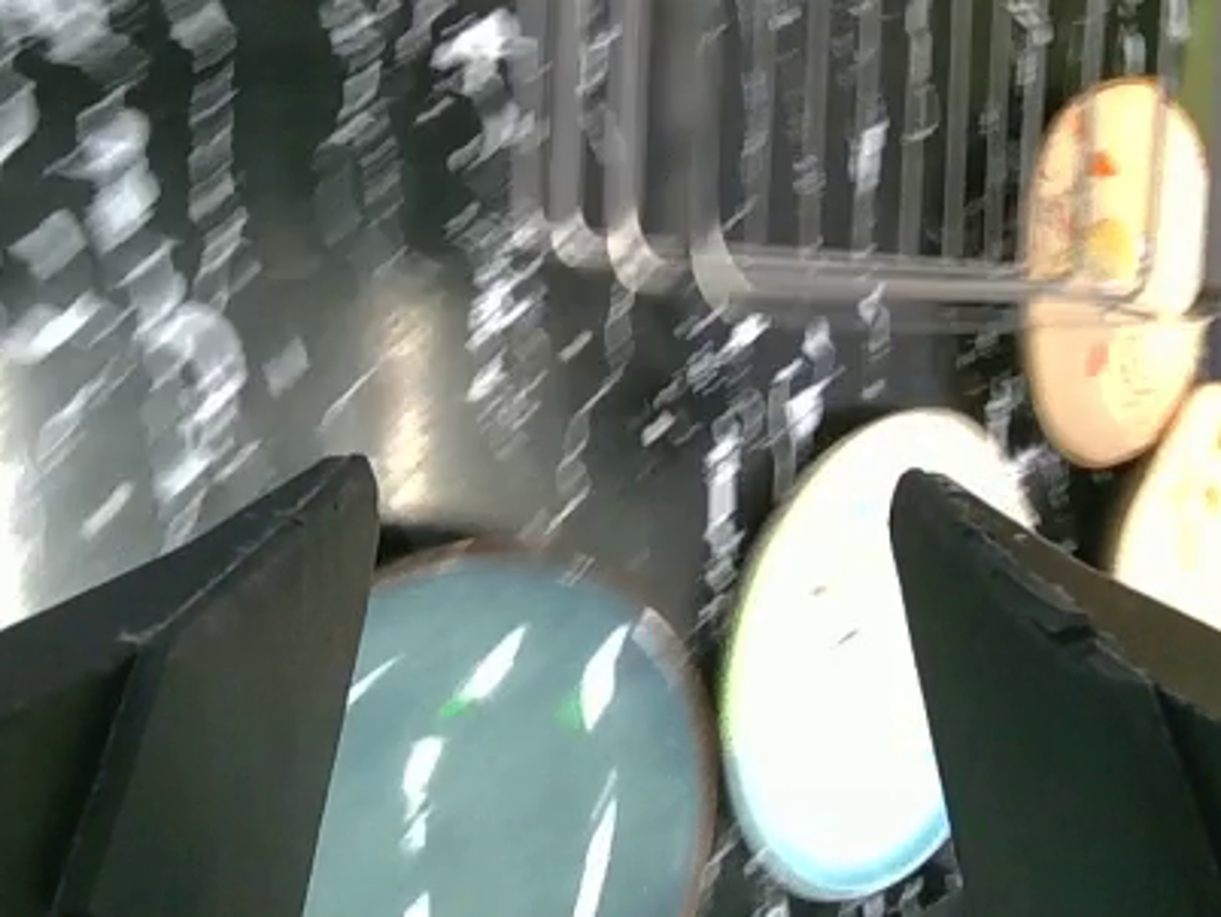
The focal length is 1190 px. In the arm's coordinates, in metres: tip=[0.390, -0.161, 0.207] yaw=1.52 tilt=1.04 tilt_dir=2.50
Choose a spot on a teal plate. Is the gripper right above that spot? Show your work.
Teal plate: at (496, 815)
Where the gripper would land: (95, 369)
Offset right in the image ≈ 0.123 m
Offset up in the image ≈ -0.153 m
Image right, in the arm's axes = (cos(yaw), sin(yaw)) = (cos(1.52), sin(1.52)) = (0.051, 0.999)
Image up, in the arm's axes = (-sin(yaw), cos(yaw)) = (-0.999, 0.051)
Move = offset right × image right + offset up × image up = 0.123 × (0.051, 0.999) + (-0.153) × (-0.999, 0.051) = (0.159, 0.115) m
Goal = tip + move = (0.390, -0.161) + (0.159, 0.115) = (0.549, -0.046) m
Length of the move = √(0.159² + 0.115²) = 0.196 m
Lined up (within 0.02 m)? 0.196 ≥ 0.02, so no
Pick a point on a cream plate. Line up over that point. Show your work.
Cream plate: at (845, 663)
Where the gripper would land: (95, 369)
Offset right in the image ≈ 0.294 m
Offset up in the image ≈ -0.138 m
Image right, in the arm's axes = (cos(yaw), sin(yaw)) = (cos(1.52), sin(1.52)) = (0.051, 0.999)
Image up, in the arm's axes = (-sin(yaw), cos(yaw)) = (-0.999, 0.051)
Move = offset right × image right + offset up × image up = 0.294 × (0.051, 0.999) + (-0.138) × (-0.999, 0.051) = (0.153, 0.287) m
Goal = tip + move = (0.390, -0.161) + (0.153, 0.287) = (0.543, 0.126) m
Length of the move = √(0.153² + 0.287²) = 0.325 m
Lined up to begin with (within 0.02 m)? 0.325 ≥ 0.02, so no
